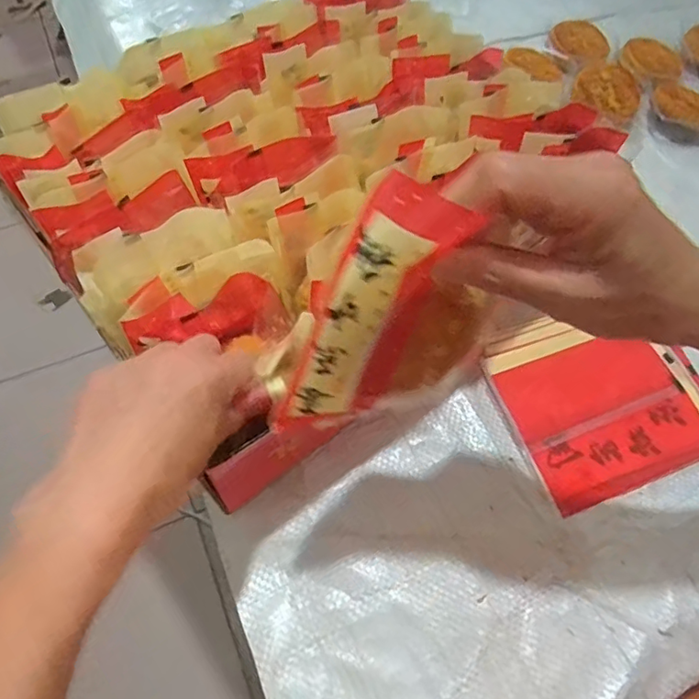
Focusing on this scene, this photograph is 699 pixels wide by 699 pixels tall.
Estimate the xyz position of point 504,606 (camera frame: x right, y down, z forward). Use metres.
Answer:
(0.103, 0.172, 0.374)

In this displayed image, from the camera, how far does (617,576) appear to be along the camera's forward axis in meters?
0.384

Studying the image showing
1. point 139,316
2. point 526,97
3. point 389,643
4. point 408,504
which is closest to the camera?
point 139,316

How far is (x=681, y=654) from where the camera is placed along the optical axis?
1.189ft

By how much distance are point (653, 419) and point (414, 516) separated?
0.209m

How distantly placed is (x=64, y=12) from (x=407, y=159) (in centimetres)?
59.5

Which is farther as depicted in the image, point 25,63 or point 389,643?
point 25,63

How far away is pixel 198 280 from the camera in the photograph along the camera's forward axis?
1.127 ft

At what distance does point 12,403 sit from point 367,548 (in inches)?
39.99

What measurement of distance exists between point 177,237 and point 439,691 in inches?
12.95

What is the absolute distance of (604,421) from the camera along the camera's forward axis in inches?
16.97

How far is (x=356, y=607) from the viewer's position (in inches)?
14.61

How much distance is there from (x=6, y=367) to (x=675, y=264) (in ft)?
4.186

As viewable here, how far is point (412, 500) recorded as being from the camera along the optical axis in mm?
400

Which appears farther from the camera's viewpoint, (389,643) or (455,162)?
(455,162)

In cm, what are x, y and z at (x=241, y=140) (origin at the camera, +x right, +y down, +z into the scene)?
(-8.1, -15.7, 41.0)

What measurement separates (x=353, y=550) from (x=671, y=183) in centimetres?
54.1

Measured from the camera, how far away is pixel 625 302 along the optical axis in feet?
0.672

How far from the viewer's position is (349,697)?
351 millimetres

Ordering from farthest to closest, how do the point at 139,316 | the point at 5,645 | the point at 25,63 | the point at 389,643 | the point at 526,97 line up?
the point at 25,63, the point at 526,97, the point at 389,643, the point at 139,316, the point at 5,645

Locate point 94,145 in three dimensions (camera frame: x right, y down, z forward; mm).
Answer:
(-185, -148, 399)

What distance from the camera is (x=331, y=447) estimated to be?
0.420 m

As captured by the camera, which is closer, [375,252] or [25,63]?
[375,252]
